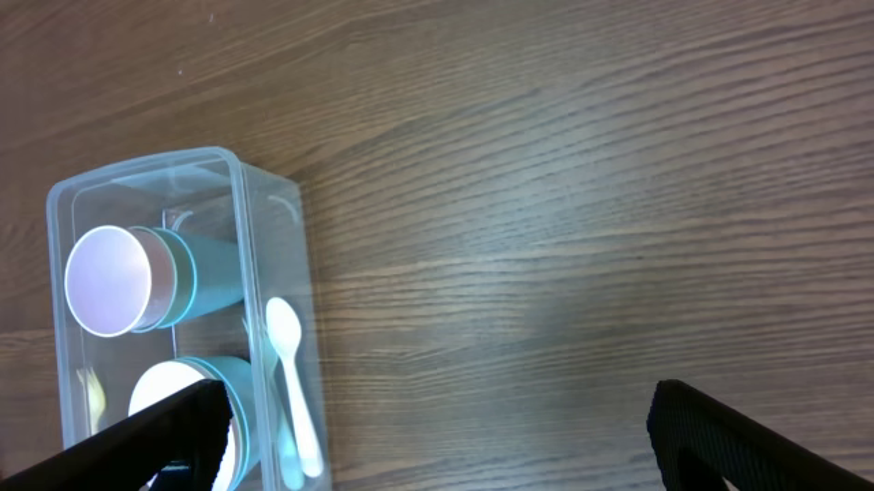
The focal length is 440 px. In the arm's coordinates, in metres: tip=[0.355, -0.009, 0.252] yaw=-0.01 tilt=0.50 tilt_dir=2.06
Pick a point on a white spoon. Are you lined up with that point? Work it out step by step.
White spoon: at (283, 322)
Where the gripper would land: (519, 292)
Error right in the image ≈ -0.198 m
Error up in the image ≈ -0.032 m
Image right, in the arm's axes = (cos(yaw), sin(yaw)) = (cos(-0.01), sin(-0.01)) = (1.000, -0.010)
Image up, in the arm's axes = (-sin(yaw), cos(yaw)) = (0.010, 1.000)
Move = error right × image right + error up × image up = -0.198 × (1.000, -0.010) + (-0.032) × (0.010, 1.000) = (-0.198, -0.030) m
Goal = tip + move = (0.355, -0.009) + (-0.198, -0.030) = (0.157, -0.039) m
Distance to move = √((-0.198)² + (-0.030)²) = 0.200 m
Lined up (within 0.02 m)? 0.200 ≥ 0.02, so no
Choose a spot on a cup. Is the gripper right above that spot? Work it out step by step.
Cup: at (119, 280)
Where the gripper would land: (519, 292)
Error right in the image ≈ -0.256 m
Error up in the image ≈ 0.009 m
Image right, in the arm's axes = (cos(yaw), sin(yaw)) = (cos(-0.01), sin(-0.01)) = (1.000, -0.010)
Image up, in the arm's axes = (-sin(yaw), cos(yaw)) = (0.010, 1.000)
Move = error right × image right + error up × image up = -0.256 × (1.000, -0.010) + 0.009 × (0.010, 1.000) = (-0.256, 0.012) m
Goal = tip + move = (0.355, -0.009) + (-0.256, 0.012) = (0.099, 0.003) m
Distance to move = √((-0.256)² + 0.012²) = 0.256 m
Lined up (within 0.02 m)? 0.256 ≥ 0.02, so no
